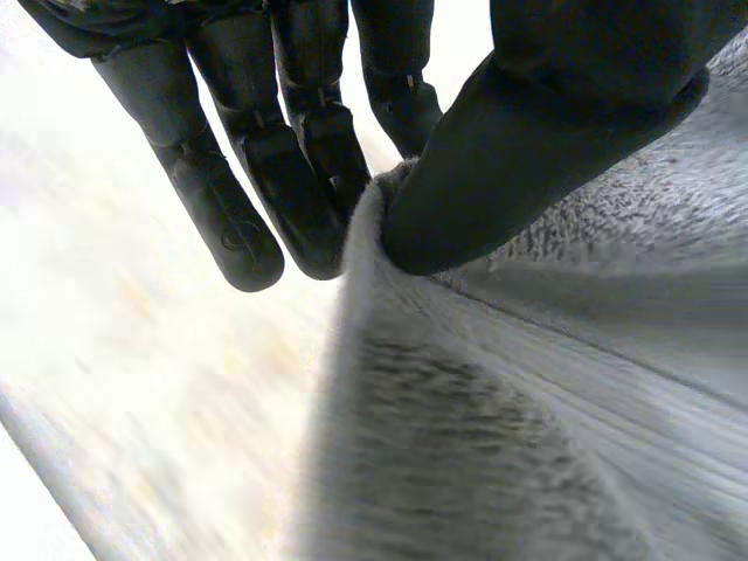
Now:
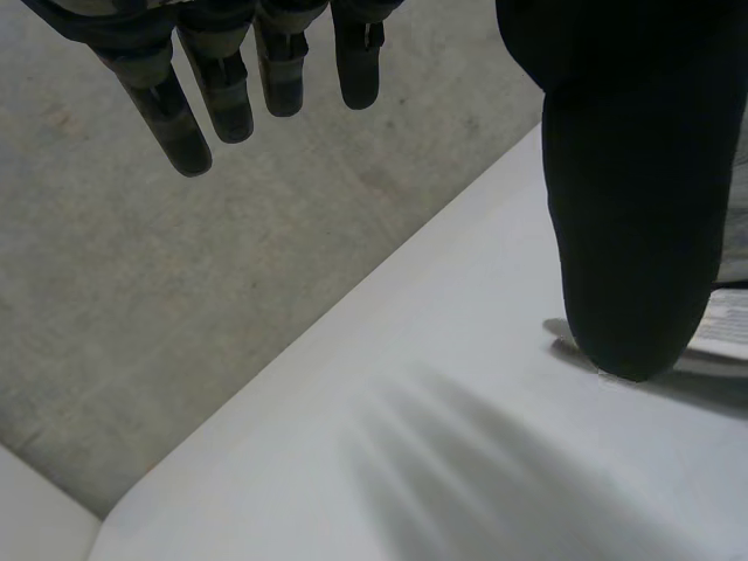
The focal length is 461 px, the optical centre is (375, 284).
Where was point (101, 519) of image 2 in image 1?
out of view
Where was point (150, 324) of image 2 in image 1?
out of view
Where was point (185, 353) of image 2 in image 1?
out of view
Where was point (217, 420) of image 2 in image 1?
out of view
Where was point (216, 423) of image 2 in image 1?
out of view
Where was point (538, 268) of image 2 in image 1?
out of view
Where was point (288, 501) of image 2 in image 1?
out of view
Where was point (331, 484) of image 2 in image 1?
out of view
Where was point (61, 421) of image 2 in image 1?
out of view
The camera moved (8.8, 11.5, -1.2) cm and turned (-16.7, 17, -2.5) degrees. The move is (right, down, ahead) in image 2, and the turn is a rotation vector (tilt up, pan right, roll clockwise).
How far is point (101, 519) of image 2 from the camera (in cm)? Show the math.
In image 1: out of view, so can't triangulate
Depth by eye ≈ 60.6 cm
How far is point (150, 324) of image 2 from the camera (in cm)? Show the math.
In image 1: out of view, so can't triangulate
Depth by eye ≈ 60.7 cm
